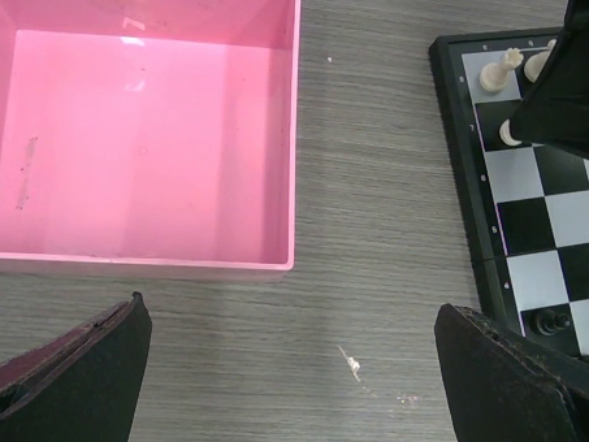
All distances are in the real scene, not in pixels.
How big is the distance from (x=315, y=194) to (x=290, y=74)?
8.1cm

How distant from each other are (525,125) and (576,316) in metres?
0.114

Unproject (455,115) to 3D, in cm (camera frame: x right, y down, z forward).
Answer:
(9.7, -6.3, 30.9)

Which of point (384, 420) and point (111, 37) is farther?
point (111, 37)

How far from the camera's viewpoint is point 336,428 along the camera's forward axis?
0.906ft

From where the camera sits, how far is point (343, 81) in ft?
1.062

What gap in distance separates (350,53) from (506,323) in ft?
0.621

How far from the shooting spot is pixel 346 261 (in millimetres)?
298

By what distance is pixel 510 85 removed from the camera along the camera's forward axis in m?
0.316

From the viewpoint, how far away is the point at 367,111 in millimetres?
321

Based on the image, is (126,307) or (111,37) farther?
(111,37)

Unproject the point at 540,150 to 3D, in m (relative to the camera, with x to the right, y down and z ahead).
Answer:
(0.149, -0.043, 0.308)

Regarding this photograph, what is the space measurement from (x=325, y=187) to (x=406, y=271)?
69 mm

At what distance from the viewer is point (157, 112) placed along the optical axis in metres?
0.307

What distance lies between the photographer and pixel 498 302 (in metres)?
0.285

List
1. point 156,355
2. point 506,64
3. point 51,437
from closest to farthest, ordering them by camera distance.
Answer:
point 51,437 < point 156,355 < point 506,64

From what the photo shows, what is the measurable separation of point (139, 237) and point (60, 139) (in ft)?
0.239

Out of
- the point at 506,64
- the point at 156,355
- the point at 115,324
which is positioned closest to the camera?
the point at 115,324

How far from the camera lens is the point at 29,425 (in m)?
0.080

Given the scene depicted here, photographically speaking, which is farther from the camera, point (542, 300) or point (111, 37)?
point (111, 37)

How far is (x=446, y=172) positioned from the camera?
1.038 feet

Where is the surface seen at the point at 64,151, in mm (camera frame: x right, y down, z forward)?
(-131, -39, 296)

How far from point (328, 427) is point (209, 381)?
70mm
